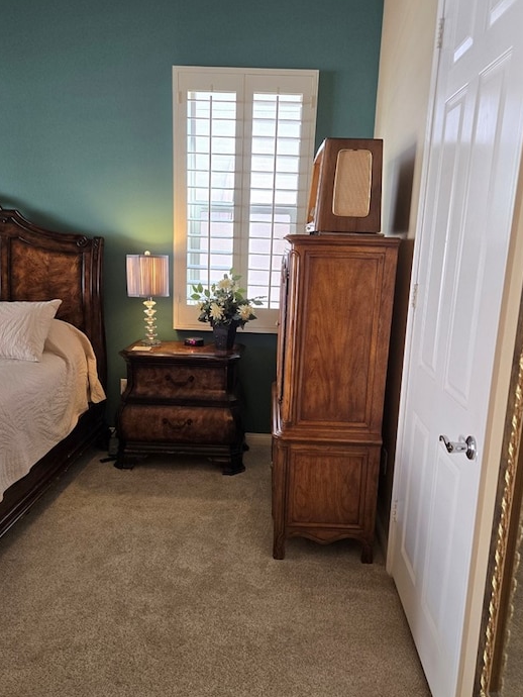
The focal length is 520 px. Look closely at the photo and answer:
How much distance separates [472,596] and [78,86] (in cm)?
355

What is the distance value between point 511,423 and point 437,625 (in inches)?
32.1

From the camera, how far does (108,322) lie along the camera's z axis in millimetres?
3625

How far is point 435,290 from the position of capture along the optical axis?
5.98ft

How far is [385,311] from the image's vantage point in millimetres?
2198

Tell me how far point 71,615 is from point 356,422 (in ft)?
4.54

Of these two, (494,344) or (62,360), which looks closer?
(494,344)

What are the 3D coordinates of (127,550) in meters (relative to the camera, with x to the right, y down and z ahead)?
(-0.62, 0.94, 2.39)

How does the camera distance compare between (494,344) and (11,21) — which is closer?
(494,344)

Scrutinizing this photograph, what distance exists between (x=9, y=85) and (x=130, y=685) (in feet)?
11.5

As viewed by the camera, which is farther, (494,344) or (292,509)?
(292,509)

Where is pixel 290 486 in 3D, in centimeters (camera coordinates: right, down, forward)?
(13, 62, 233)

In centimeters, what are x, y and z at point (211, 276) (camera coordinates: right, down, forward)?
(-34, -49, 353)

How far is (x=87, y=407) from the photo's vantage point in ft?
10.7

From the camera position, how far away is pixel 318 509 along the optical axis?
2358 millimetres

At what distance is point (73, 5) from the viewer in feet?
10.8

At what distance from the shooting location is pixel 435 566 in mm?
1655

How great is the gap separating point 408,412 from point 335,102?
7.22 feet

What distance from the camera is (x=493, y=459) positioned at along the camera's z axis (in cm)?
127

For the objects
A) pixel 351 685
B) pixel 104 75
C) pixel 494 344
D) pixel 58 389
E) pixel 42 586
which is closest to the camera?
pixel 494 344

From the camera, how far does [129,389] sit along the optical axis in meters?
3.22

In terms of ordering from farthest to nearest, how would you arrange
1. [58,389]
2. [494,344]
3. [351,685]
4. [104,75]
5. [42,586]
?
1. [104,75]
2. [58,389]
3. [42,586]
4. [351,685]
5. [494,344]

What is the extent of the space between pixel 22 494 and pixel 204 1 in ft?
10.0
